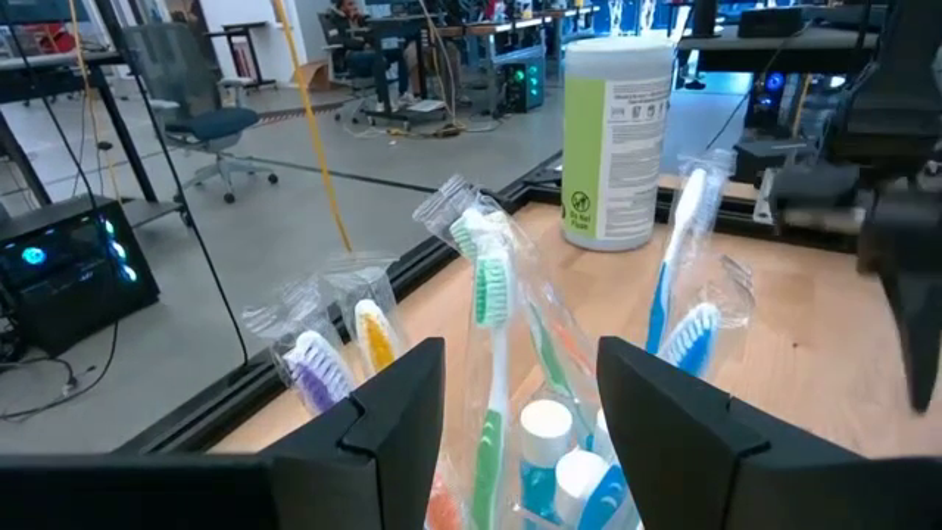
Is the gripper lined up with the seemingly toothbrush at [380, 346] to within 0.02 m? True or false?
false
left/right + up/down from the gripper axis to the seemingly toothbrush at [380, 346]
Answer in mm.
left by 43 mm; down by 25 mm
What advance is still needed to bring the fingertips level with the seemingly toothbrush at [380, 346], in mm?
48 mm
